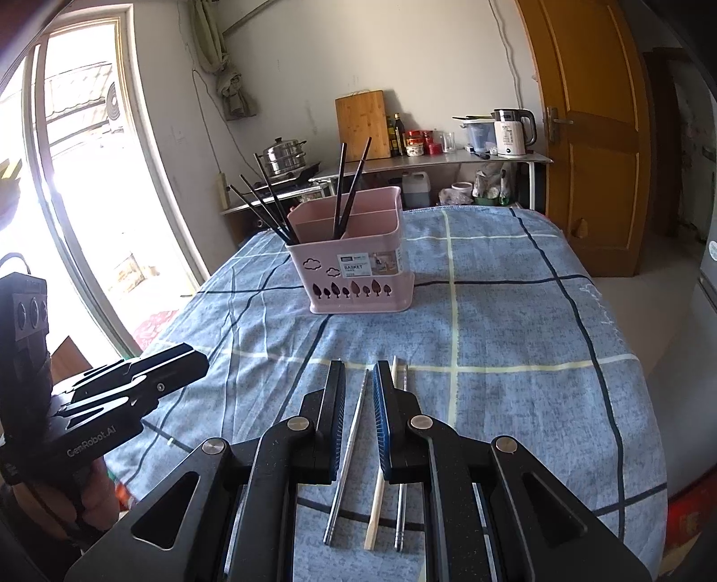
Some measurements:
**What's the as-the-crow-flies distance from point 182,318 to point 549,195? (in cm)**
Around 158.9 centimetres.

**Point 484,98 — depth? (in cm)**
Around 115.0 centimetres.

**which one closer to camera, point 497,255 or point 319,82?**
Point 497,255.

